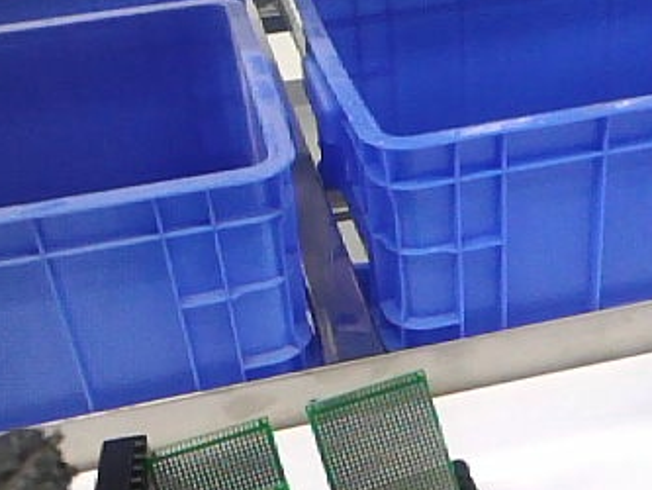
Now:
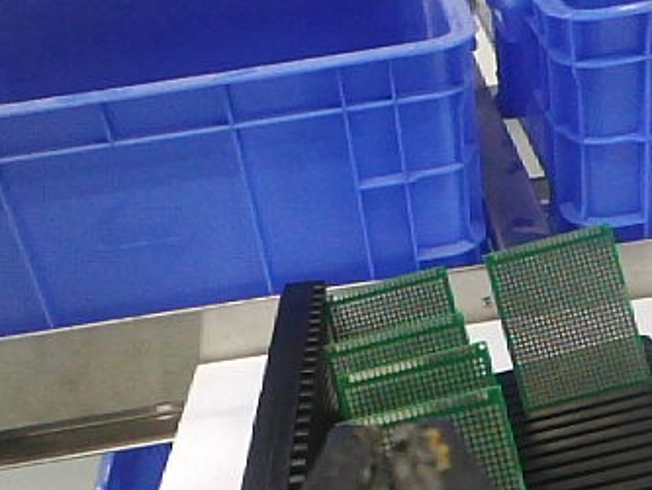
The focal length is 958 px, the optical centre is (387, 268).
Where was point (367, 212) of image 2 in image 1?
[189, 327]
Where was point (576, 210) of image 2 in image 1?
[397, 310]
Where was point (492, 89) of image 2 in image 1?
[315, 158]
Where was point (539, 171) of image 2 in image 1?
[363, 255]
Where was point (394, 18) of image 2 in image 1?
[215, 93]
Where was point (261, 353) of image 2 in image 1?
[84, 469]
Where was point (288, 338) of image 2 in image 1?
out of view
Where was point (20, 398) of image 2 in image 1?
out of view
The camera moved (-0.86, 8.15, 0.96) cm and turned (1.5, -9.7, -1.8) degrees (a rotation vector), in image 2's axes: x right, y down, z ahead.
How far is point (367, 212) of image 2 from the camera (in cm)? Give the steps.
In image 1: (189, 327)
Lens distortion: small
Corrected for the turn = (189, 327) rotated by (-1.5, 9.7, 1.8) degrees = (352, 347)
Shift in y = 347 − 212 = 135 px
Pixels from centre = 347 − 268 = 79 px
Depth = (focal length × move down − pixels from centre × move ahead) / shift = (958 × 8.15 − 79 × 0.96) / 135 = (7807.7 − 75.84) / 135 = 7731.86 / 135 = 57.3 cm
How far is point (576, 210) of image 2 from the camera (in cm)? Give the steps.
In image 1: (397, 310)
Lens distortion: small
Corrected for the turn = (397, 310) rotated by (-1.5, 9.7, 1.8) degrees = (559, 339)
Shift in y = 339 − 210 = 129 px
Pixels from centre = 339 − 268 = 71 px
Depth = (focal length × move down − pixels from centre × move ahead) / shift = (958 × 8.15 − 71 × 0.96) / 129 = (7807.7 − 68.16) / 129 = 7739.54 / 129 = 60.0 cm
